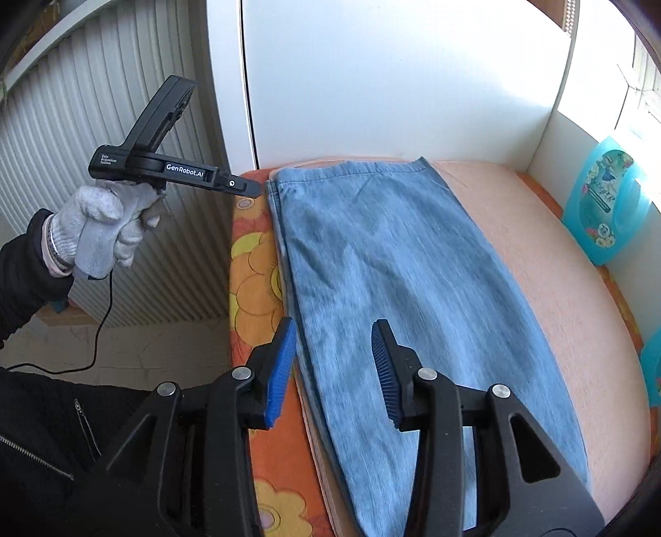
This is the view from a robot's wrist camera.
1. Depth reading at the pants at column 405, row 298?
Close to 0.223m.
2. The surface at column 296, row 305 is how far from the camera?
0.212m from the camera.
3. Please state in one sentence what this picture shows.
The picture shows a folded piece of blue fabric lying on a padded surface, with black gripper jaws in the foreground and a gloved hand holding a black device on the left.
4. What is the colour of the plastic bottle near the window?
Turquoise
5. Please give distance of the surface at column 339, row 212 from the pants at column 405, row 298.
Best guess: 0.119m.
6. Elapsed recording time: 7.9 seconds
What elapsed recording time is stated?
7.9 seconds
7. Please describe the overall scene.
A folded blue garment or cloth lies on a pinkish padded surface edged with orange floral fabric, beside a white panel. On the left, a person wearing a light grey glove and dark clothing holds a black device with a cable, while two black grippers extend from the bottom of the view. Turquoise plastic containers stand on the right near a bright window.
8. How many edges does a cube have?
Twelve edges
